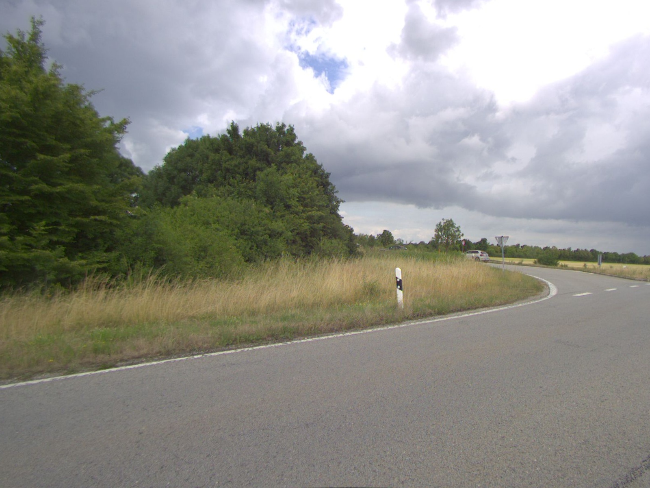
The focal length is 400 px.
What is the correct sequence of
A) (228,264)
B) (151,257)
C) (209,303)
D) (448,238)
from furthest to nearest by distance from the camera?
(448,238) > (228,264) > (151,257) > (209,303)

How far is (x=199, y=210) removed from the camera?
19727 mm

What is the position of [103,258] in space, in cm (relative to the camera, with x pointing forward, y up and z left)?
(1197, -40, 635)

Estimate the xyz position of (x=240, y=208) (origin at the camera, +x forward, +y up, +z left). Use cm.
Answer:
(2080, 177, 428)

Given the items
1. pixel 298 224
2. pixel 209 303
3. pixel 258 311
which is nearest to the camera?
pixel 258 311

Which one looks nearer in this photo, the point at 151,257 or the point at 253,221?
the point at 151,257

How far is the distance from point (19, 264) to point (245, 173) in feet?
58.4

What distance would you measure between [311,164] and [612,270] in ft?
70.0

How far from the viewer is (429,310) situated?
29.9 ft

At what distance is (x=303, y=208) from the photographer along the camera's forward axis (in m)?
25.6

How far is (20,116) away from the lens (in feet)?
32.1

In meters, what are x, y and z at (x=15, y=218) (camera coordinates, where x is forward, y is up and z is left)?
(12.33, 0.72, 9.02)

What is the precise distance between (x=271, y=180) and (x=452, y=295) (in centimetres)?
1562

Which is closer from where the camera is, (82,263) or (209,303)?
(209,303)

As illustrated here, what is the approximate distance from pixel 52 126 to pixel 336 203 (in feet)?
80.0

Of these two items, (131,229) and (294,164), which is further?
(294,164)

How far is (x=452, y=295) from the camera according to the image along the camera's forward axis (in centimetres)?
1094

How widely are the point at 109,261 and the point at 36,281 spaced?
1.80 m

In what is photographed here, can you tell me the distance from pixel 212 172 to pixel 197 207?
10.4m

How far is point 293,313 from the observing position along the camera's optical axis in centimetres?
802

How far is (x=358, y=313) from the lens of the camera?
25.6 ft

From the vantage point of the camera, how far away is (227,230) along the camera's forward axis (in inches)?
751

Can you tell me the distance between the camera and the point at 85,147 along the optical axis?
10.8m
